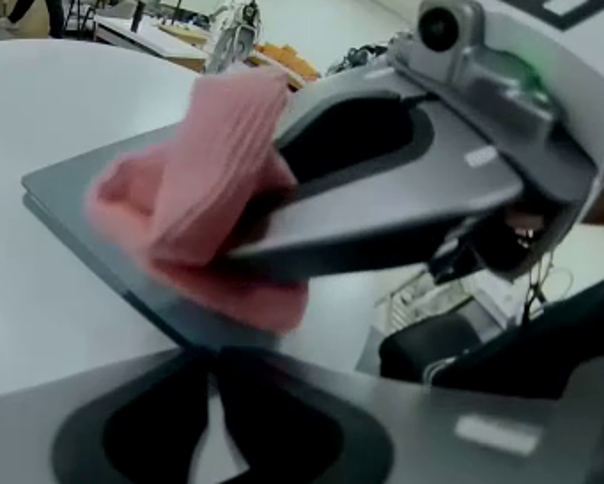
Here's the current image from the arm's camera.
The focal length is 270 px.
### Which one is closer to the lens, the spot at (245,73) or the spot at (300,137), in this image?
spot at (245,73)

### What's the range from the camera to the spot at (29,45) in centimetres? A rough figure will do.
16

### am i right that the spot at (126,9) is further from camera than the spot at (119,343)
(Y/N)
Y

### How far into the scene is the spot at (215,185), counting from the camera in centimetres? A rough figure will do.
7

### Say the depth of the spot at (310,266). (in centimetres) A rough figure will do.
11

